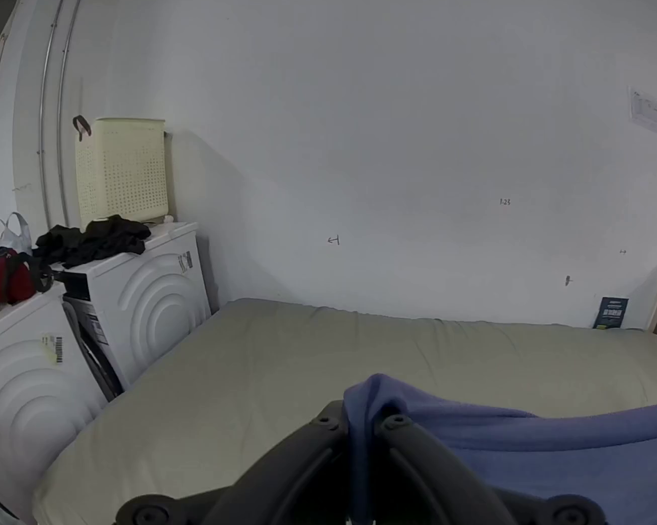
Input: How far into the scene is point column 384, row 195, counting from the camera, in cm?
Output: Maybe 104.5 centimetres.
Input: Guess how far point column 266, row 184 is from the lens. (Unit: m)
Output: Roughly 1.168 metres from the viewpoint.
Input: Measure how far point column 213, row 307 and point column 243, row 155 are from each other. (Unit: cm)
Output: They're about 80.8 centimetres apart.
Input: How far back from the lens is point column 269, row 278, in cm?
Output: I'd estimate 130.4 centimetres.
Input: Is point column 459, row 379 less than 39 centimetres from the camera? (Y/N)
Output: N
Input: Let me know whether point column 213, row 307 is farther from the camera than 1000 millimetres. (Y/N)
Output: Y
